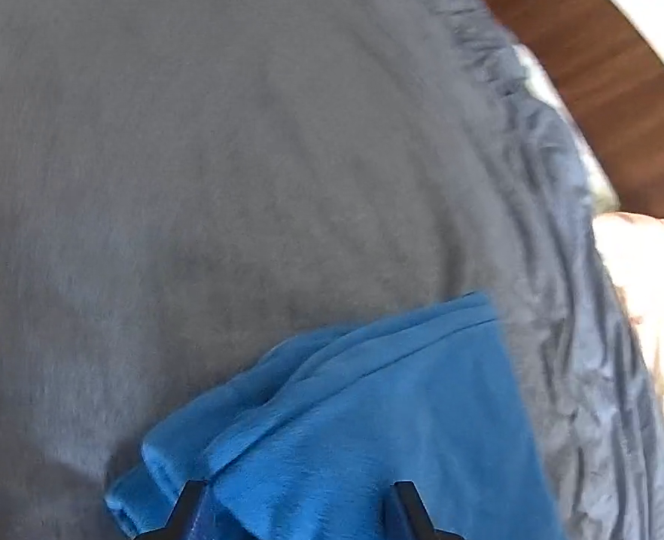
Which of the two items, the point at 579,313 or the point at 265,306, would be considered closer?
the point at 265,306

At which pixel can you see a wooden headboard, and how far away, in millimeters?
[645,114], 997 millimeters

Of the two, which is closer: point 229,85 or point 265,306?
point 265,306

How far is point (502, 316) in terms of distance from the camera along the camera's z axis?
0.417m

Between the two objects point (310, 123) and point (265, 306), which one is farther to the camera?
point (310, 123)

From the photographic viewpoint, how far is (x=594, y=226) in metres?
0.769

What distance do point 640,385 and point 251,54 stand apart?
2.291 feet

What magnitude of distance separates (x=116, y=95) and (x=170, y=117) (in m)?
0.033

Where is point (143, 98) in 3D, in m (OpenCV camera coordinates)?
(-0.099, -0.099, 0.230)

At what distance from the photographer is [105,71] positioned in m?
0.220

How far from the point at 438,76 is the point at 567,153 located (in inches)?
12.69

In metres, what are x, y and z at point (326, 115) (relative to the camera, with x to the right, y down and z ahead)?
(-0.003, -0.120, 0.346)

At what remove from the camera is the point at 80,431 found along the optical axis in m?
0.140

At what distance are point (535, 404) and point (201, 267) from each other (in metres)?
0.341

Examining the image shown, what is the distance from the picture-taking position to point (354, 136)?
0.361 m

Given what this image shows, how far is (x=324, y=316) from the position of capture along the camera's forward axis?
250mm

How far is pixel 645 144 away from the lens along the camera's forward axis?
39.26 inches

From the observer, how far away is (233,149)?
25.8 centimetres
